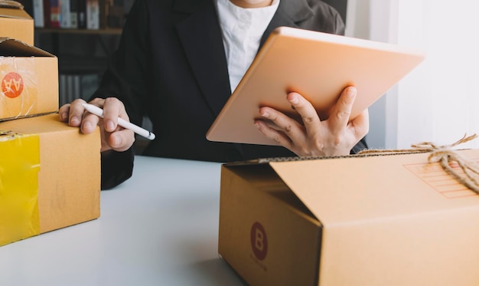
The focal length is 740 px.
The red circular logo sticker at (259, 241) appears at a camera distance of 78 centimetres.
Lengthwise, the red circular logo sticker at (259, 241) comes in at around 4 centimetres.
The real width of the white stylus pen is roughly 1 centimetre.
